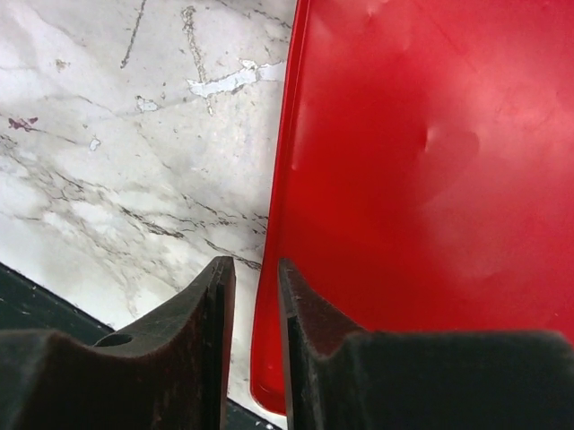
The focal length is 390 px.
Compute the depth of the spot at (534, 66) in camera coordinates. Reply in plain English. Answer: I'd say 13.4 cm.
Please tell me the depth of the flat red lid at (470, 135) as seen from the camera. Reply in plain English. Answer: 14.4 cm from the camera.
How much distance lies between the spot at (534, 66) and the flat red lid at (470, 135), point to point? Reply in plain English. Answer: Roughly 2.9 cm in a straight line.
Can you see whether the spot at (545, 50) or the spot at (47, 215) is farther from the camera? Reply in plain English. Answer: That would be the spot at (47, 215).
Report the depth value at the spot at (299, 130). Reply in plain English. Answer: Close to 15.0 cm.
In this picture, how far from the camera is the spot at (215, 202)? Reply in plain English. Answer: 16.6 cm from the camera.
What's the 3D distance the spot at (321, 232) to the spot at (47, 215)? Reply in plain English. Answer: They're about 12.8 cm apart.
